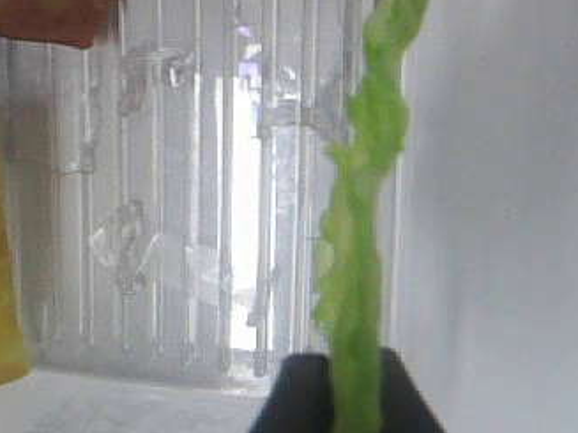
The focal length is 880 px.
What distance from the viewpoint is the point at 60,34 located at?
241 mm

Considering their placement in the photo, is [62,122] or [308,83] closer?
[308,83]

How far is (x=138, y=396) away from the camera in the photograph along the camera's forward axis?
26.1 centimetres

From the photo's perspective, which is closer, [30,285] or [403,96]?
[403,96]

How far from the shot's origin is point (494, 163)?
0.742ft

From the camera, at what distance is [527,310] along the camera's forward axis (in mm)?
232

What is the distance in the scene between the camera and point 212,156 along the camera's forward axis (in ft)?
0.804

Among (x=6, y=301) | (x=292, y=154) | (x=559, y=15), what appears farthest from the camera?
(x=6, y=301)

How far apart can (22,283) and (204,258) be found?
5.7cm

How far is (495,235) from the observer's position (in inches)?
9.04

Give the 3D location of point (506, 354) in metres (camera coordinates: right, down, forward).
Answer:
(0.058, 0.037, 0.235)

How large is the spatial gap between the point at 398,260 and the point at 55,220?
0.330 ft

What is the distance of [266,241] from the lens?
0.246 m

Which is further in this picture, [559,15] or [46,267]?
[46,267]

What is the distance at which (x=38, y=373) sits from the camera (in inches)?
10.67

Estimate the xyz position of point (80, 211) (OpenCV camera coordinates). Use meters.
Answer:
(-0.060, -0.002, 0.258)

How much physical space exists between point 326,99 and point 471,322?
0.071 metres

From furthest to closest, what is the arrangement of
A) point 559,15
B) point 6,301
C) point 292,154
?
point 6,301, point 292,154, point 559,15

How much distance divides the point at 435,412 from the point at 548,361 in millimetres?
34

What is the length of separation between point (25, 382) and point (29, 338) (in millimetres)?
13

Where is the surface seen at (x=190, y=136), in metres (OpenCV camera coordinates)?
(-0.027, -0.022, 0.246)

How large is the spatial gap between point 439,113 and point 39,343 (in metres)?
0.137

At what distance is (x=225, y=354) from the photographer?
256 millimetres
